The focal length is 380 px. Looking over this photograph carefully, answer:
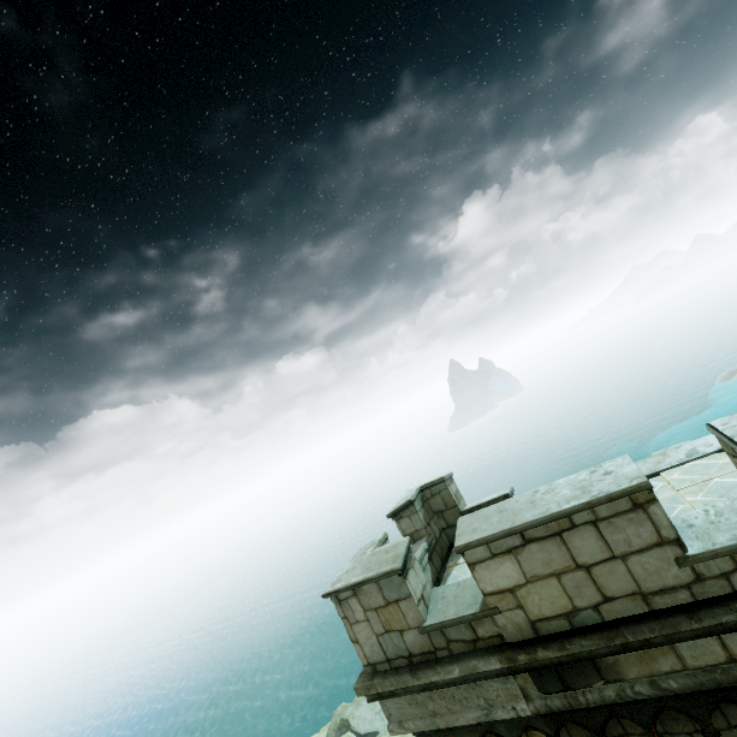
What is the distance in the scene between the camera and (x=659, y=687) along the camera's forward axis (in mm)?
3936

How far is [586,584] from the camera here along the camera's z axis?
164 inches

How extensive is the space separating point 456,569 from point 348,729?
84.0ft

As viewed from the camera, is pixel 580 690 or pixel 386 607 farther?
pixel 386 607

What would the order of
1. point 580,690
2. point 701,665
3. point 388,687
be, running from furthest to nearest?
point 388,687
point 580,690
point 701,665

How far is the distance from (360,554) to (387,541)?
52 cm

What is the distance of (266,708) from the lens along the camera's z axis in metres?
55.1

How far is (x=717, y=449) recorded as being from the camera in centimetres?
635

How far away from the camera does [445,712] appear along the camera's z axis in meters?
4.89

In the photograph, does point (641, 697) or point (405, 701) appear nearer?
point (641, 697)

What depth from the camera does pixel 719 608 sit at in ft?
11.9

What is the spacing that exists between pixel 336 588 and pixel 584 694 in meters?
3.11

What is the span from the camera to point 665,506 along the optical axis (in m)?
5.64

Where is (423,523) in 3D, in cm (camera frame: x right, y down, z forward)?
(112, 316, 773)

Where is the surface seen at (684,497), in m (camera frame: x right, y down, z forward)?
(4.58, 1.88, 5.60)

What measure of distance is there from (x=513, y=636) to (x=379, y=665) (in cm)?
197

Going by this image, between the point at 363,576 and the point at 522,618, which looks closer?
the point at 522,618

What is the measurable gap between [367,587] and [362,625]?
590 millimetres

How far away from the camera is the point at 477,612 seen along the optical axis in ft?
15.2

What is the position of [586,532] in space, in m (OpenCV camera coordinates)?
(2.33, 1.77, 4.12)

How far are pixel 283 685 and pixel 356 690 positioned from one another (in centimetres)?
7152

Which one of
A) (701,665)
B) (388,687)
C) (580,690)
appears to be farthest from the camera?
(388,687)

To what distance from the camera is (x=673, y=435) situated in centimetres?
6550
